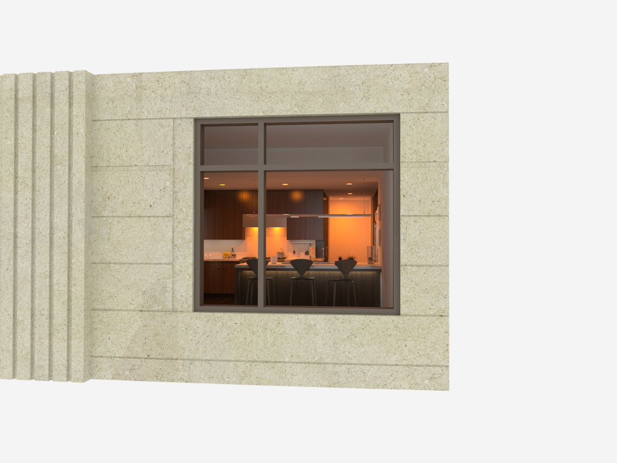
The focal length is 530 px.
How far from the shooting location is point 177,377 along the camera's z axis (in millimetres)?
6021

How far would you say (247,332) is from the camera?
5931mm

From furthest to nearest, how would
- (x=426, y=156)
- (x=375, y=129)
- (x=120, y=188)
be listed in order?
1. (x=375, y=129)
2. (x=120, y=188)
3. (x=426, y=156)

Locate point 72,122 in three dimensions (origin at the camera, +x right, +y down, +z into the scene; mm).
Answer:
(-2699, -1248, 6099)

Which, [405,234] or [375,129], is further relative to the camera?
[375,129]

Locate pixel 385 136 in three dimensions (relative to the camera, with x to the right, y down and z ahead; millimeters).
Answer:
(1201, -1471, 8285)

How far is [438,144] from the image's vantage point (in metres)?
5.74

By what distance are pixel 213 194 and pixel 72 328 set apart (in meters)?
7.31

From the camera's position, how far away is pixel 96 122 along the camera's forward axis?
6182 millimetres

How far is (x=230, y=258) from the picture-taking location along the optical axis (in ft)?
42.0

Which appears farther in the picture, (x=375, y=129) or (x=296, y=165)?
(x=375, y=129)

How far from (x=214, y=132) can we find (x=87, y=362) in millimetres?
3709

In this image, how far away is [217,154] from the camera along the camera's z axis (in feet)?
31.0

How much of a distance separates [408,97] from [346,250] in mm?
11000

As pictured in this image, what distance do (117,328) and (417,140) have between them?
13.1ft

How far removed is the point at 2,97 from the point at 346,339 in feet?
16.0

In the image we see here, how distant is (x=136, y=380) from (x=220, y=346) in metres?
1.07

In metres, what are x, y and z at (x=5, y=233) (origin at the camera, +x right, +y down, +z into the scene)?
(-3.49, 0.02, 6.16)

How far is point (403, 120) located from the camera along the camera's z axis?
5781 mm

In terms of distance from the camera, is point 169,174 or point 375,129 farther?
point 375,129

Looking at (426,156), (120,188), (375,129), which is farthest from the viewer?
(375,129)

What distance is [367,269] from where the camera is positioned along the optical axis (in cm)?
975

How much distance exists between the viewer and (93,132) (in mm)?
6188
